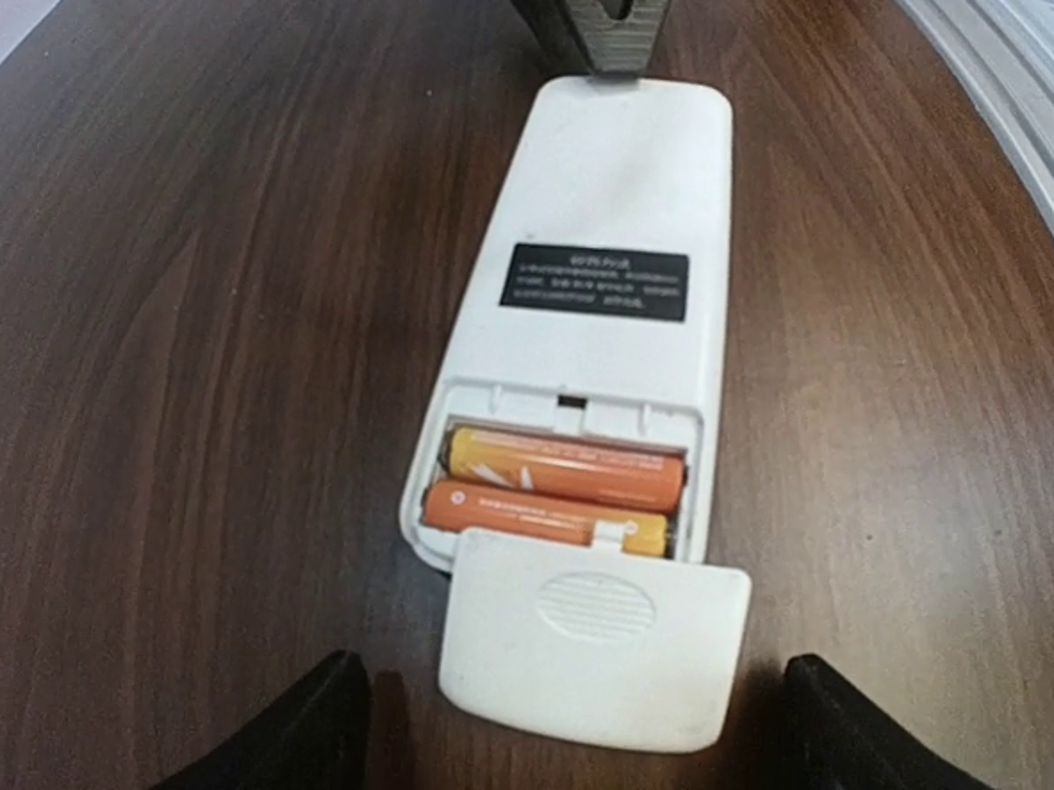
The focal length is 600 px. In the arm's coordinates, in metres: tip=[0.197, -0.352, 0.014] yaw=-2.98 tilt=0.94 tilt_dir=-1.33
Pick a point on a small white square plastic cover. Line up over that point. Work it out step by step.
Small white square plastic cover: at (571, 642)
Where the gripper would land: (574, 691)
Error right in the picture ≈ 0.001 m
Error up in the picture ≈ 0.008 m
Picture right, in the arm's axes = (cos(yaw), sin(yaw)) = (cos(-2.98), sin(-2.98)) = (-0.987, -0.161)
Picture up, in the arm's axes = (-sin(yaw), cos(yaw)) = (0.161, -0.987)
Move = error right × picture right + error up × picture up = 0.001 × (-0.987, -0.161) + 0.008 × (0.161, -0.987) = (0.000, -0.008) m
New position = tip + move = (0.197, -0.352) + (0.000, -0.008) = (0.197, -0.360) m
Length of the move = √(0.000² + (-0.008)²) = 0.008 m
Already lined up (within 0.02 m)? 0.008 < 0.02, so yes
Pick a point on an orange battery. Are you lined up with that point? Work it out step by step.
Orange battery: at (459, 505)
Where the gripper would land: (574, 691)
Error right in the picture ≈ -0.019 m
Error up in the picture ≈ 0.031 m
Picture right, in the arm's axes = (cos(yaw), sin(yaw)) = (cos(-2.98), sin(-2.98)) = (-0.987, -0.161)
Picture up, in the arm's axes = (-sin(yaw), cos(yaw)) = (0.161, -0.987)
Move = error right × picture right + error up × picture up = -0.019 × (-0.987, -0.161) + 0.031 × (0.161, -0.987) = (0.024, -0.028) m
New position = tip + move = (0.197, -0.352) + (0.024, -0.028) = (0.221, -0.380) m
Length of the move = √(0.024² + (-0.028)²) = 0.037 m
Lined up (within 0.02 m)? 0.037 ≥ 0.02, so no
